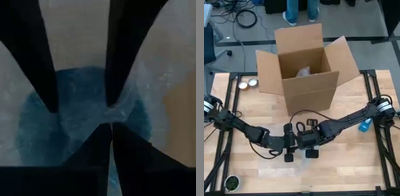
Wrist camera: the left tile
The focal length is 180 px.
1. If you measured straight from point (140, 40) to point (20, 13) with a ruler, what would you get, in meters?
Around 0.057 m.
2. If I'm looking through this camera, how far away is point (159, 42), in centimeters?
Around 23.2 cm.
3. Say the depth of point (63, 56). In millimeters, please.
Around 211 mm.
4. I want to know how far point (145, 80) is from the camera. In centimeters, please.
Around 22.6 cm.
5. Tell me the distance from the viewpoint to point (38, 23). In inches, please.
Around 3.1 in.
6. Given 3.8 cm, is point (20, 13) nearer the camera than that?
Nope.
